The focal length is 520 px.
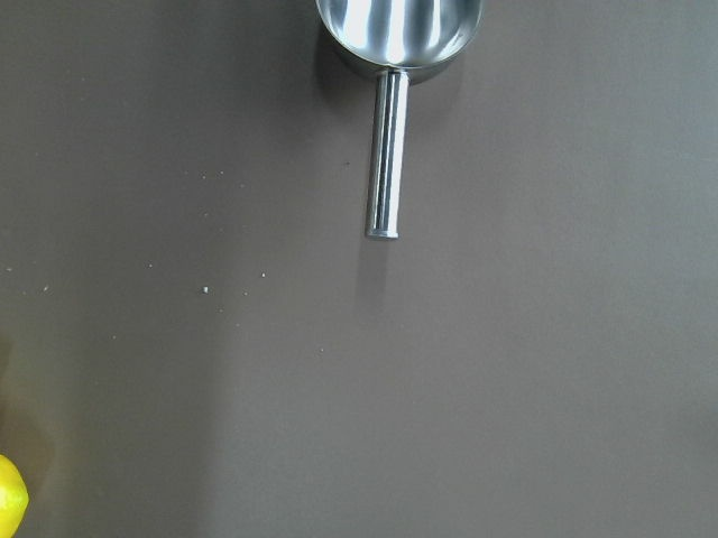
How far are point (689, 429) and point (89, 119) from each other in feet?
1.483

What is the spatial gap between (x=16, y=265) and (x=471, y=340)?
11.55 inches

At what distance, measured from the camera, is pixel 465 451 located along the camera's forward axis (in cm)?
34.9

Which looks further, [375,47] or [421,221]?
[421,221]

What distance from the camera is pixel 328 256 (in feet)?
1.109

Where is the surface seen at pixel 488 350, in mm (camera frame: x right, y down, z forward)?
(86, 56, 349)

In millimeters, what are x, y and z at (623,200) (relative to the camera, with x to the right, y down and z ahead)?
(180, -46, 355)

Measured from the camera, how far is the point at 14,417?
322 mm

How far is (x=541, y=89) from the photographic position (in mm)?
348

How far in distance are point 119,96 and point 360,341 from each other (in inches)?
8.54

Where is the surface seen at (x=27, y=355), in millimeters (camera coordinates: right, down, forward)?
(-207, 55, 322)

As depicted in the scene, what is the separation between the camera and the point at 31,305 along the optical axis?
0.322 meters

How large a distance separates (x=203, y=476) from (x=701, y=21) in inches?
17.94

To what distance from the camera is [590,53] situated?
1.150 feet

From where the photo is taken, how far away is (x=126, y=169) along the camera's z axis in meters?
0.325

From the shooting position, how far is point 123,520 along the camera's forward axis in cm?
33.0

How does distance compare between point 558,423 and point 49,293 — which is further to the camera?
point 558,423

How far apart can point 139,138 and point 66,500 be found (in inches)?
9.18

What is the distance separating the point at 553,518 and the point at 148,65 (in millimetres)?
401

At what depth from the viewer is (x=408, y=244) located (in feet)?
1.124
